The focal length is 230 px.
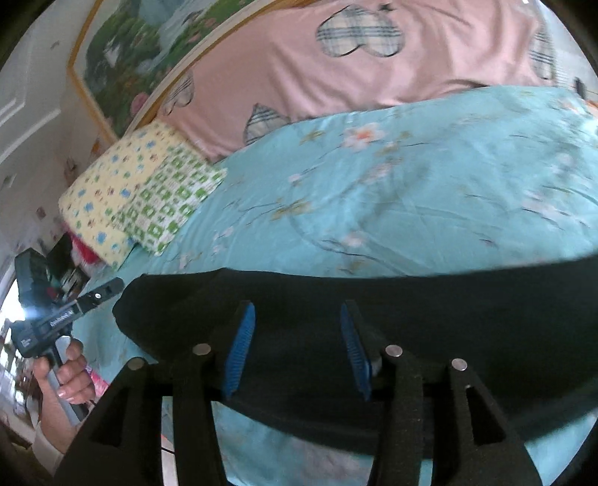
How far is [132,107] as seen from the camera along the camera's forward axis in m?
0.887

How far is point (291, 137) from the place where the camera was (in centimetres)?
56.9

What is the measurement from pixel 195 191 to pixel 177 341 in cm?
50.8

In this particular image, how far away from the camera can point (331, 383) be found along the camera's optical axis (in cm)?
13.8

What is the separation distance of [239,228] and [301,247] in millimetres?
166

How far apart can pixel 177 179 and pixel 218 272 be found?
1.543ft

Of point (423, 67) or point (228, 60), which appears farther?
point (228, 60)

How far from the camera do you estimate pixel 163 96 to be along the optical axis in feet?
2.655

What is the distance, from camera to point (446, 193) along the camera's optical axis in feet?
0.738

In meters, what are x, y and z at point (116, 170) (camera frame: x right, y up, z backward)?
(-0.610, 0.245, -0.564)

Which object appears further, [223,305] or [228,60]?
[228,60]

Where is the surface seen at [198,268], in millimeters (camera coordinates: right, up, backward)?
(-184, -46, -395)

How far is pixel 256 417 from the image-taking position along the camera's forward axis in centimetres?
15.0

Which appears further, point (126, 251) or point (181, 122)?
point (181, 122)

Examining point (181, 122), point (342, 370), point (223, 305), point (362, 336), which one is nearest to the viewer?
point (362, 336)

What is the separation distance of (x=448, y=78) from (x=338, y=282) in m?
0.559

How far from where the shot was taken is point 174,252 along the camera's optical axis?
497 millimetres

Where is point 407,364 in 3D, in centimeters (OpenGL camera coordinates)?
(3.8, -4.2, -6.6)

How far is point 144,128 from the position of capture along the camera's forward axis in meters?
0.659

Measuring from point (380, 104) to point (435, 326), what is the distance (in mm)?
550

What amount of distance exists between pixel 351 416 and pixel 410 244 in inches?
6.41

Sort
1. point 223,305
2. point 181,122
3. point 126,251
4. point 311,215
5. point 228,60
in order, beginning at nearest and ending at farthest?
point 223,305 → point 311,215 → point 228,60 → point 126,251 → point 181,122

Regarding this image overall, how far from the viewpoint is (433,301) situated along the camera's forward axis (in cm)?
14.2
